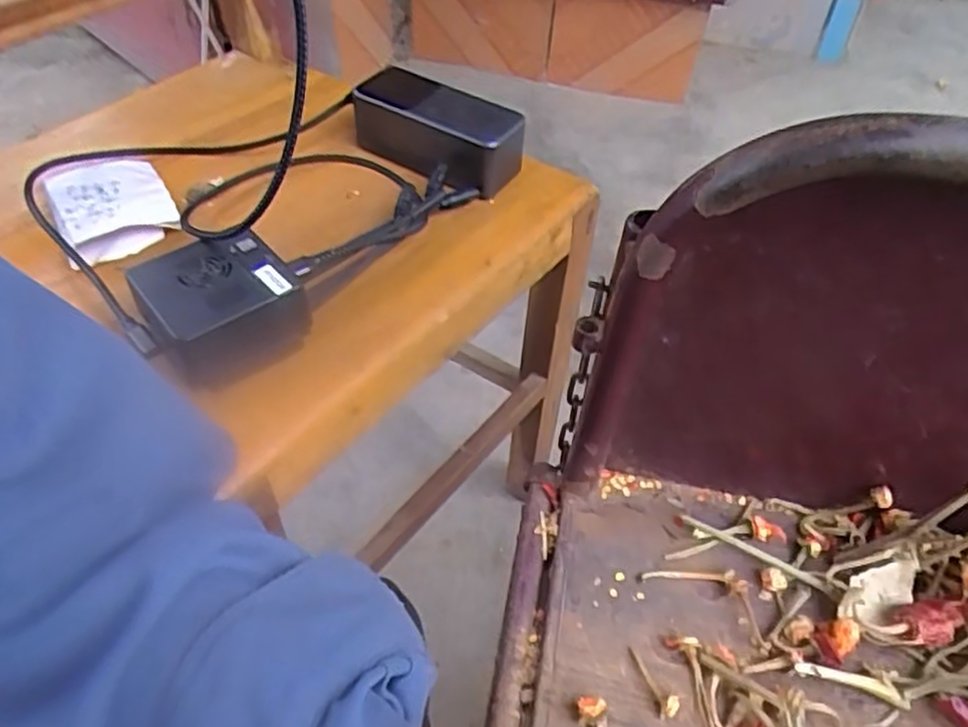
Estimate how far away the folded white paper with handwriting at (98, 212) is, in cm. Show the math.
Endpoints: (57, 231), (162, 179)
Real size ≈ 8.4 cm
Size in pixels = sqrt((162 - 57)^2 + (231 - 179)^2) = 117 px
Focal length ≈ 710 px
Depth = focal length * real size / size in pixels = 710 * 8.4 / 117 = 51.0 cm
